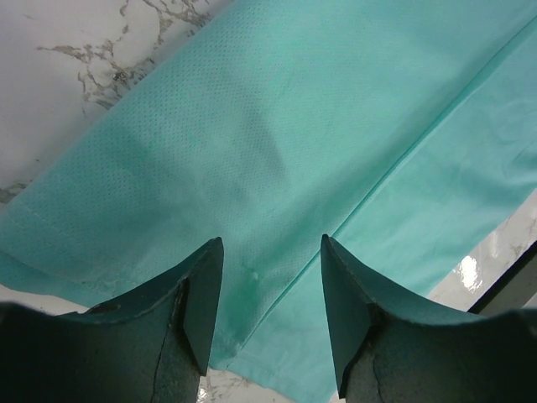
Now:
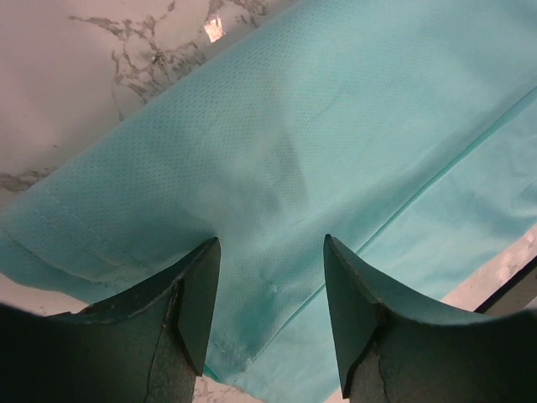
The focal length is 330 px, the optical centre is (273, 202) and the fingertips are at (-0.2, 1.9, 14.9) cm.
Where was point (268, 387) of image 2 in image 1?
[275, 376]
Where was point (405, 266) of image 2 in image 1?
[398, 247]
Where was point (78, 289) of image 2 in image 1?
[66, 290]
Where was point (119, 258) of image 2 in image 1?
[95, 257]
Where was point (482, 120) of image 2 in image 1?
[447, 91]
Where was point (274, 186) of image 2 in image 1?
[240, 178]
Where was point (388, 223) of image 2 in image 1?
[363, 203]
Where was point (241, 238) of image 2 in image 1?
[217, 231]
